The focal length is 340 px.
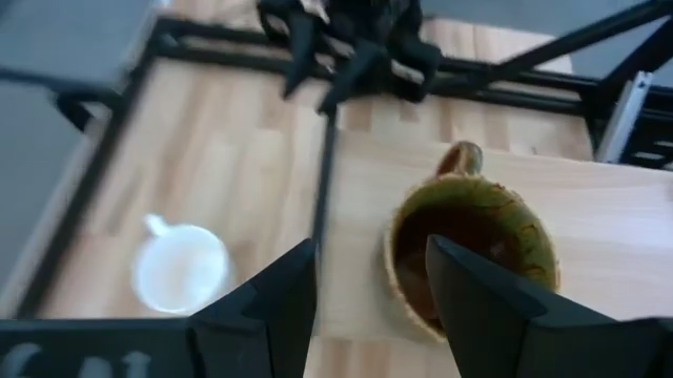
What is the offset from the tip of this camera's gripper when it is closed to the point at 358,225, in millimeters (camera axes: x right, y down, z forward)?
(6, 11, 199)

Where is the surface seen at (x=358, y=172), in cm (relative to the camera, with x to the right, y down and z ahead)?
(1.7, -1.9, 33.0)

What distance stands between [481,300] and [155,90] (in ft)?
1.95

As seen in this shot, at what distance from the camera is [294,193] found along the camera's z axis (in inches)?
18.89

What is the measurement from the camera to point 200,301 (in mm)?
326

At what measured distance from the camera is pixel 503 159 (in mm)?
351

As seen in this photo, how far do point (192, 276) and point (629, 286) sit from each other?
16.17 inches

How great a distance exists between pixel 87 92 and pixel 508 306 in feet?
1.92

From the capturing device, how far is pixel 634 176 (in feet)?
1.16

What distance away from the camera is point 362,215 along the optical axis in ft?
1.02

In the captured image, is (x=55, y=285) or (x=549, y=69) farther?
(x=549, y=69)

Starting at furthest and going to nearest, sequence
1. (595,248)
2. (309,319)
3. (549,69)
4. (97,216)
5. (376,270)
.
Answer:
(549,69) → (97,216) → (595,248) → (376,270) → (309,319)

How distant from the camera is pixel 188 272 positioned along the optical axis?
13.33 inches

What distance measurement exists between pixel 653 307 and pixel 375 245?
25.4 centimetres

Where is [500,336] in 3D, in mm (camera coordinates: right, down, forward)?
(31, 28, 66)

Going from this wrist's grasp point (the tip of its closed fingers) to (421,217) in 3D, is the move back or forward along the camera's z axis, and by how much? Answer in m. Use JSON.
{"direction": "forward", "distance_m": 0.130}

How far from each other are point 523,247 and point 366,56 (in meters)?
0.20

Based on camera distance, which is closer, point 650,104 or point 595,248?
point 595,248

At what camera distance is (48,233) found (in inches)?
16.05

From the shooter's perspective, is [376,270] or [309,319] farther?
[376,270]

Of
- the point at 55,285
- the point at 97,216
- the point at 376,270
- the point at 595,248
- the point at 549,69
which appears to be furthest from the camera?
the point at 549,69

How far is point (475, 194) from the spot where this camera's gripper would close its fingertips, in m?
0.13

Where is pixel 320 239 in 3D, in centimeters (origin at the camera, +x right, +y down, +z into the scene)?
(-1.7, 4.0, 28.8)

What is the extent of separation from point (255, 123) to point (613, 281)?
477 mm

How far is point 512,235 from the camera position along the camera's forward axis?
21.7 cm

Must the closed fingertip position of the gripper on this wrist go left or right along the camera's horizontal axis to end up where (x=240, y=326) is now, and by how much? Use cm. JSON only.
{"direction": "left", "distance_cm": 2.5}

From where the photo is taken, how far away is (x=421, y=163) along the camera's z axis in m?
0.34
